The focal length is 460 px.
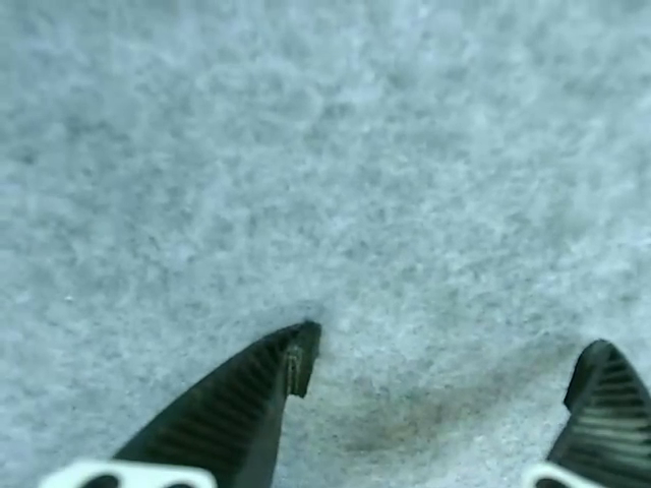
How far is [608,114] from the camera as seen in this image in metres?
0.08

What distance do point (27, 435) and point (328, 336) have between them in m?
0.10

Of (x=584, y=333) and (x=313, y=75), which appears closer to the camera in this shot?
(x=313, y=75)

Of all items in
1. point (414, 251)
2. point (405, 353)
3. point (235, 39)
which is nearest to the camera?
point (235, 39)

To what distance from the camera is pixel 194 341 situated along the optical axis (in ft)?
0.35

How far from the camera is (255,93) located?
0.234 feet

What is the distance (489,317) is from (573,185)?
0.04 metres

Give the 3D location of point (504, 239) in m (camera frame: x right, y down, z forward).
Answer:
(0.034, -0.001, 0.093)

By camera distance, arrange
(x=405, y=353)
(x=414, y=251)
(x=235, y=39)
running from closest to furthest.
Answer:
(x=235, y=39) → (x=414, y=251) → (x=405, y=353)

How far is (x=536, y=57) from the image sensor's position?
0.07 meters

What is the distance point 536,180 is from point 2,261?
104mm

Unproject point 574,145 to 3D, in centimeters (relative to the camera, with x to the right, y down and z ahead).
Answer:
(4.1, -1.7, 7.9)

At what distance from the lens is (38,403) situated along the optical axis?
121 millimetres

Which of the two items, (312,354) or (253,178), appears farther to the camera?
(312,354)

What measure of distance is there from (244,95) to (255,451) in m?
0.06

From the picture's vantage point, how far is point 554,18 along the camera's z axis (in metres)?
0.07

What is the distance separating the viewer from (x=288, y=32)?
0.07 m

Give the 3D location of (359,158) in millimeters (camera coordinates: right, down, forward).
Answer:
(4, -15, 79)

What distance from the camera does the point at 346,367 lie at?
0.12m

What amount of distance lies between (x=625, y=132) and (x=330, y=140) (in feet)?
0.16

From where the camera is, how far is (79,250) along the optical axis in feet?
0.30

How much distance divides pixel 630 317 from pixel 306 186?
0.08 m

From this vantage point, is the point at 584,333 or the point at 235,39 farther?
the point at 584,333
